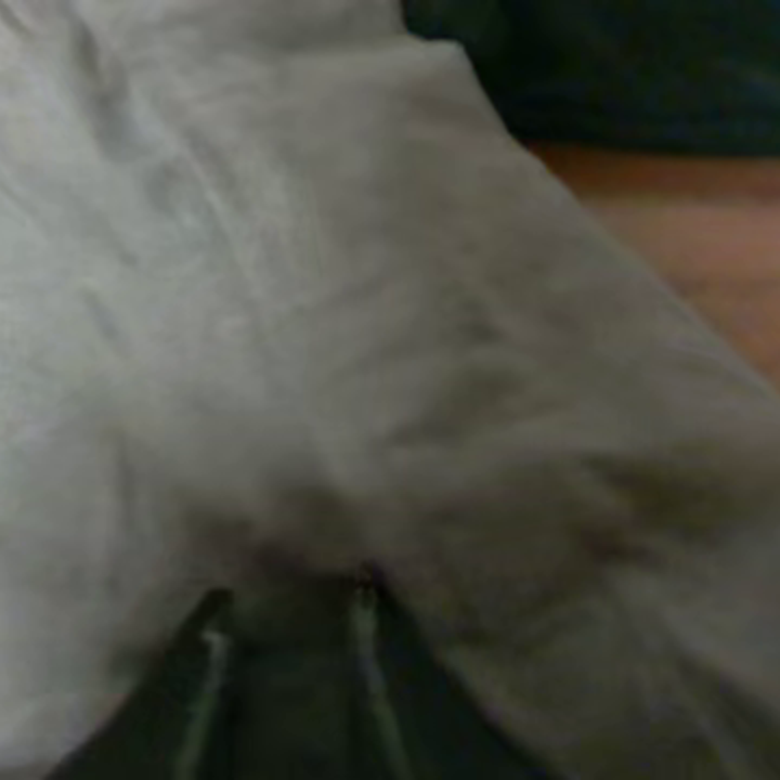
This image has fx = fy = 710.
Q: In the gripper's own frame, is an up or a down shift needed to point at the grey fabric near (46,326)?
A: up
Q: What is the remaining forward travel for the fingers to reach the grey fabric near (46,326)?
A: 3.1 centimeters
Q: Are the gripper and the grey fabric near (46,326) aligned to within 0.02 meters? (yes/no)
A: no
